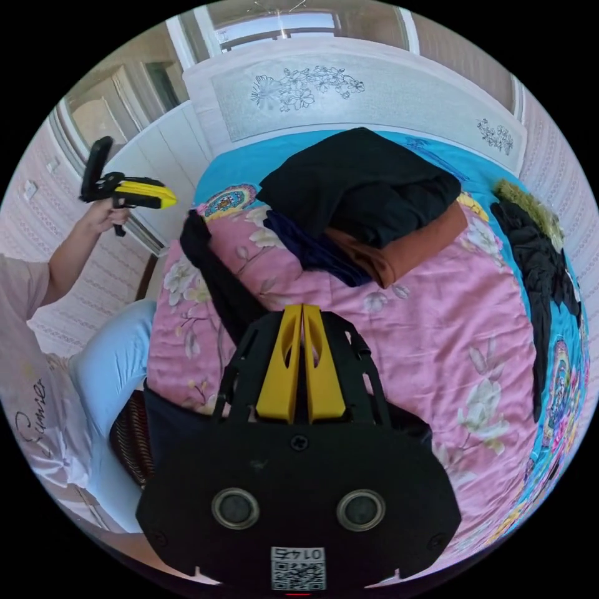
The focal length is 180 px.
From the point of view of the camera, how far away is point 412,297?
0.765 ft

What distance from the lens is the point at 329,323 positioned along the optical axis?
0.326 feet

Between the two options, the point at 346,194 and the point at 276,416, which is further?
the point at 346,194

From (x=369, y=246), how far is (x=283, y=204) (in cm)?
15.6

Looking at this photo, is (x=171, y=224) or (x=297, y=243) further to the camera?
(x=171, y=224)

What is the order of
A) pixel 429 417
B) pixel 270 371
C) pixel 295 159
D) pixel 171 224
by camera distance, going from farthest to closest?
pixel 171 224 → pixel 295 159 → pixel 429 417 → pixel 270 371

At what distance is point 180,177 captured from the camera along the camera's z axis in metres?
0.737

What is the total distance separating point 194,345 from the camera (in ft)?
0.865

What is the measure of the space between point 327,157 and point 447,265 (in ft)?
0.948

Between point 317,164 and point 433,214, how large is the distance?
0.204 meters

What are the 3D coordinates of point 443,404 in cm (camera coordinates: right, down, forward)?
(20.2, 13.8, 17.4)

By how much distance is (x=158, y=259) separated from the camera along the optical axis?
1.359m

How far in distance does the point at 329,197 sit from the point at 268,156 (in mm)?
511

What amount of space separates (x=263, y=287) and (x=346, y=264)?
0.137 m

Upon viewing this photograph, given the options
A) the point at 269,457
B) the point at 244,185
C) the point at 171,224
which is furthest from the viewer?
the point at 171,224

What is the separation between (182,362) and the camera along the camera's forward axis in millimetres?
259

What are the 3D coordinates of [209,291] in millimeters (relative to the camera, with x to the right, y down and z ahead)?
(-164, -27, 291)

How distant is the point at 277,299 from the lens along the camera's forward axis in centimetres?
26.9

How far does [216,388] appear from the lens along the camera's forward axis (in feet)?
0.757

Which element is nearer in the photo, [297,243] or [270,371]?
[270,371]

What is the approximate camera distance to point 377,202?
0.587ft

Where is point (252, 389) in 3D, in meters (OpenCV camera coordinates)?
(-0.019, 0.034, 0.065)

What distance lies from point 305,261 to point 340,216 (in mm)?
102
